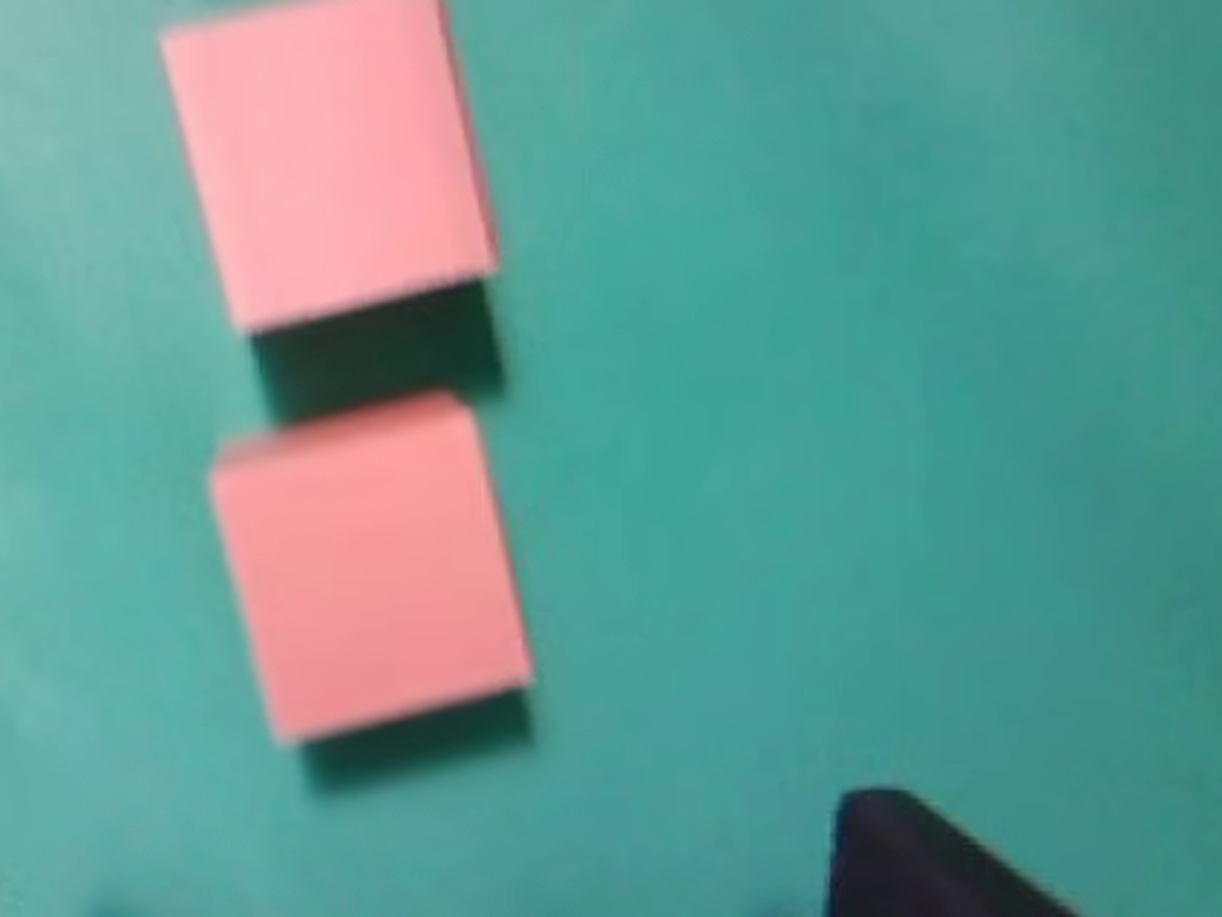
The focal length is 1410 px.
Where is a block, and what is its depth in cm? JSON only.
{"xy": [358, 520], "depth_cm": 15.5}
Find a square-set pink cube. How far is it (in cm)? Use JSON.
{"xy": [327, 122], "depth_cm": 14.9}
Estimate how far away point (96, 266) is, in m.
0.18
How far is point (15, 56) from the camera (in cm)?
17.2
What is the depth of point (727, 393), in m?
0.19
